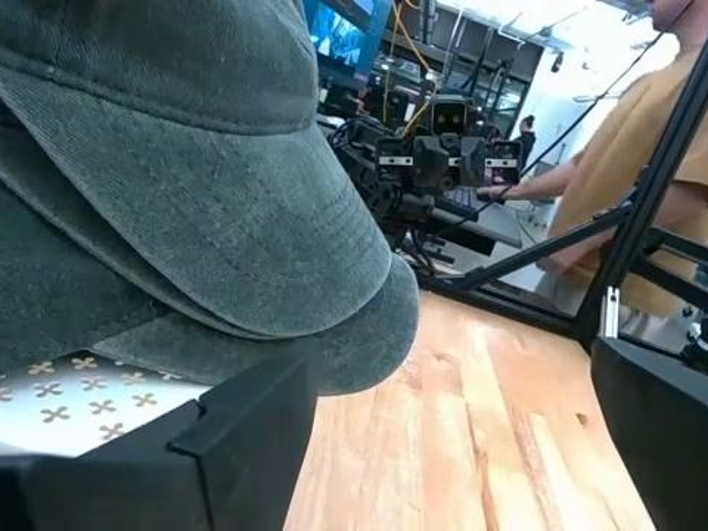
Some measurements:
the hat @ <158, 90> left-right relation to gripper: Left.
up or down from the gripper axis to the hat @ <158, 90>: Up.
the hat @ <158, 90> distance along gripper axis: 50 millimeters.
